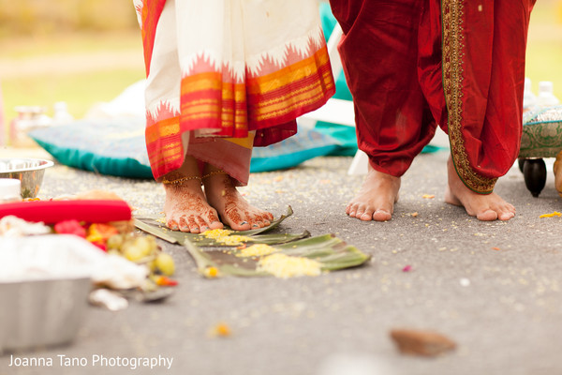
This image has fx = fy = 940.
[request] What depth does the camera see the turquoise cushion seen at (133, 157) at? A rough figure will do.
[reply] The camera is 7 ft from the turquoise cushion seen at (133, 157).
